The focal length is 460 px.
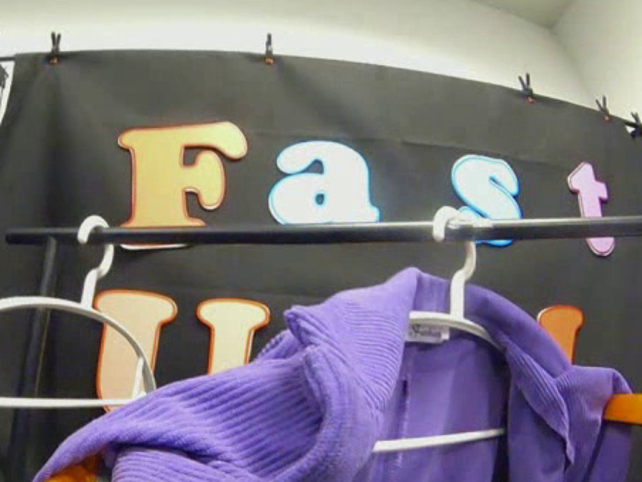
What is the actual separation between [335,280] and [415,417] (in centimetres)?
55.5

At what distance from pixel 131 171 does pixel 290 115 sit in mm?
384

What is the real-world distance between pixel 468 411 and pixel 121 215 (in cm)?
73.0

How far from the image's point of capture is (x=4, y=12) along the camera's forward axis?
1833mm

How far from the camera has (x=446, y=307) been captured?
0.329 metres

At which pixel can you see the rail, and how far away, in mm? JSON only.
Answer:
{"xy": [395, 232], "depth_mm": 348}

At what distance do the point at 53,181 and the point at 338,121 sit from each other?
25.53 inches

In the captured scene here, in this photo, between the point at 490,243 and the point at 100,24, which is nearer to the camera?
the point at 490,243

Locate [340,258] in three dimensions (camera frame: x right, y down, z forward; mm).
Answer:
(38, 36, 867)

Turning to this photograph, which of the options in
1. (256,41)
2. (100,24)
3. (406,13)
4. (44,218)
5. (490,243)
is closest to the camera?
(44,218)

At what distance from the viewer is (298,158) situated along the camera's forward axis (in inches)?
37.03

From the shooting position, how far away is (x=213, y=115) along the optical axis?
3.112 ft

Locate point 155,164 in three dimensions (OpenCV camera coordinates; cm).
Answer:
(-32.9, -17.9, 86.3)

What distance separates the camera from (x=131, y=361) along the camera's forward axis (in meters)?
0.724

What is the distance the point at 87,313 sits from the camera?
0.323 metres

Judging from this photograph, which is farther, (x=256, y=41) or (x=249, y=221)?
(x=256, y=41)

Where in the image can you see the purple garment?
[438,457]

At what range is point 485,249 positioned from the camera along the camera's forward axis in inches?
36.82

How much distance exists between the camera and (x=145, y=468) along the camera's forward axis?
10.4 cm
